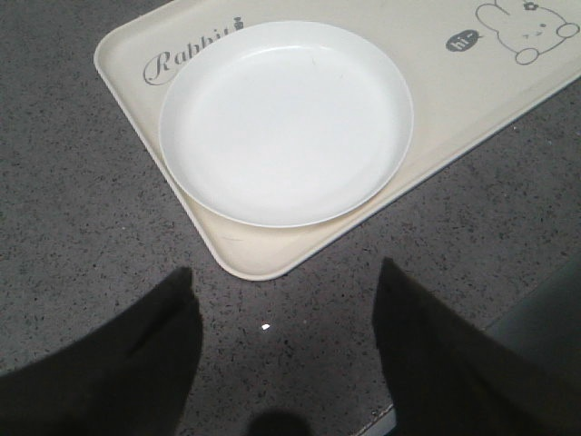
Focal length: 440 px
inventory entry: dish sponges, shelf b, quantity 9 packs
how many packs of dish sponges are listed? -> there are 9 packs of dish sponges listed.
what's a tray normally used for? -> carrying or serving food and drinks
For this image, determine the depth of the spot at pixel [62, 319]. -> About 28.2 cm.
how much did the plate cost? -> can't tell from the photo
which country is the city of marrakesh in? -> marrakesh is in morocco.
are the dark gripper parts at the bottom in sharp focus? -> no, they're blurry
